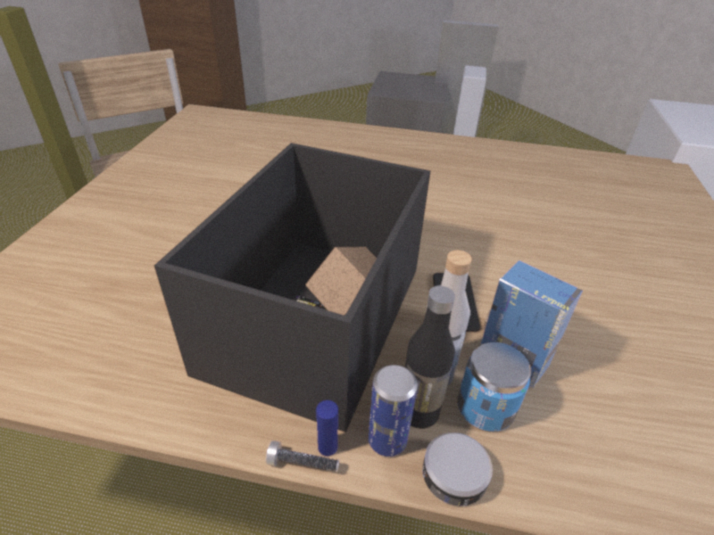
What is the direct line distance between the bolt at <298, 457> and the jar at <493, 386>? 268 mm.
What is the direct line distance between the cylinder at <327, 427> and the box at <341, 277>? 239 mm.
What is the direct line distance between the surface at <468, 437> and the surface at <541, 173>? 868 mm.
